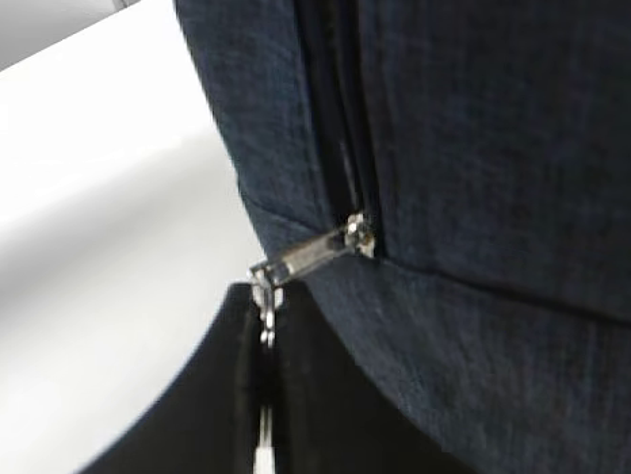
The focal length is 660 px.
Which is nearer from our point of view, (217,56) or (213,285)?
(217,56)

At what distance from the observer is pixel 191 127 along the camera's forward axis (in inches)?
16.08

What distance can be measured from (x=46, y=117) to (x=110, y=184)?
0.159 metres

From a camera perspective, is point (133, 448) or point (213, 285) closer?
point (133, 448)

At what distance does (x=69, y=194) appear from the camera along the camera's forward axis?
39.0 cm

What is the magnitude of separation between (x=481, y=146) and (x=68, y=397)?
220 mm

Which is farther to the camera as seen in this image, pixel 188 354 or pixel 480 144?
pixel 188 354

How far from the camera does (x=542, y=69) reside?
0.083 meters

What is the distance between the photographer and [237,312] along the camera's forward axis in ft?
0.340

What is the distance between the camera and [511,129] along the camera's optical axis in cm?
9.0

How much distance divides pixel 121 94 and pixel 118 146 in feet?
0.289

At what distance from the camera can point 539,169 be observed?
92mm

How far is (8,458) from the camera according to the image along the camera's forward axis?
24.8cm

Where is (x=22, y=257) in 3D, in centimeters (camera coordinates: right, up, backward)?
(-15.8, -1.1, -35.1)

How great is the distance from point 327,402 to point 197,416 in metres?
0.016

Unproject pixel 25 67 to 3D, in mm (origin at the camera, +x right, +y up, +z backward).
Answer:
(-285, 166, -628)

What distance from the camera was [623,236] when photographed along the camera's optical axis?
91mm
